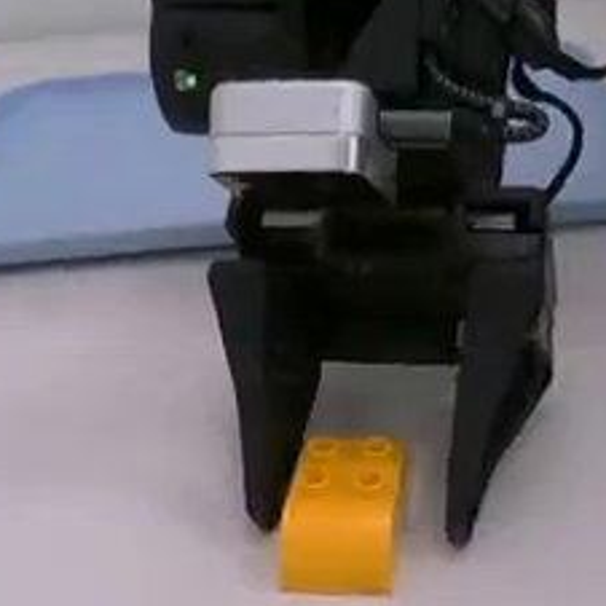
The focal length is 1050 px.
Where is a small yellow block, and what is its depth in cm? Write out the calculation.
Location: (344, 500)
Endpoints: (334, 595), (347, 437)
Size in pixels = √((347 − 334)² + (595 − 437)²) = 159 px
Real size ≈ 4.9 cm
Distance = focal length × real size ÷ size in pixels = 1050 × 4.9 ÷ 159 = 32.4 cm
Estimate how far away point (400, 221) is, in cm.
31.4
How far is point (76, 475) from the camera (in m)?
0.352
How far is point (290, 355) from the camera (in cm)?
33.2
